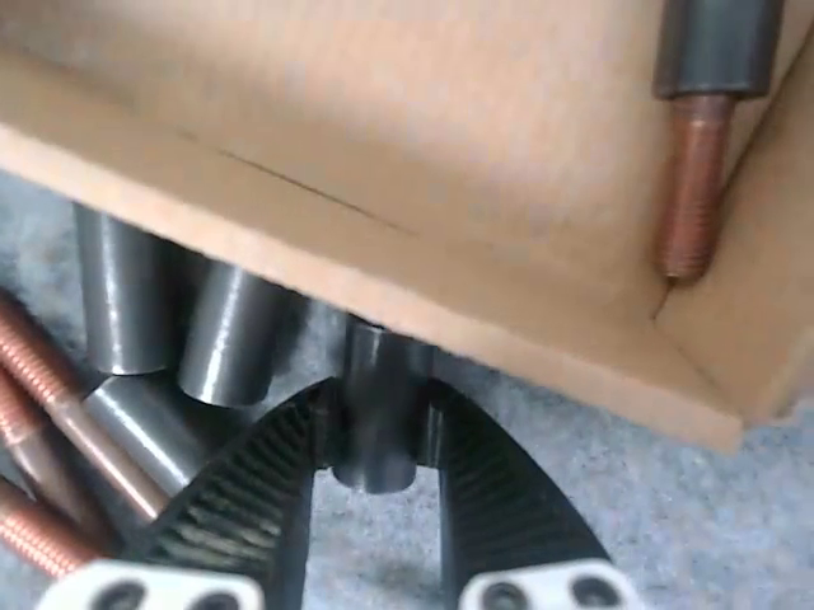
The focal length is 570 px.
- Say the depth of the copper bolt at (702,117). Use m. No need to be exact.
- Around 0.10 m.
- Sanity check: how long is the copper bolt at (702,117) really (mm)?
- Around 35 mm.
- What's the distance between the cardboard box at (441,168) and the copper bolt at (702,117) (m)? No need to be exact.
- Around 0.05 m.
